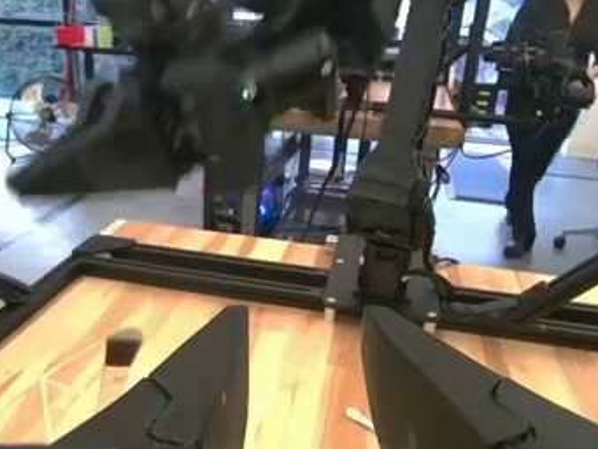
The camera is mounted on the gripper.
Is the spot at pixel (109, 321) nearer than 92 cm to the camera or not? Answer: yes
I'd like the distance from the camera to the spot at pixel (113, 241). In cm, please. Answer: about 74 cm
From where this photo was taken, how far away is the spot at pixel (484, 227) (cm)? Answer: about 310 cm
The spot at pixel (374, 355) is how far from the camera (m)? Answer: about 0.10 m
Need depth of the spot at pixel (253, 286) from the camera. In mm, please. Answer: about 658 mm
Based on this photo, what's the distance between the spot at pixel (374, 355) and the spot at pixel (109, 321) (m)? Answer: about 0.54 m
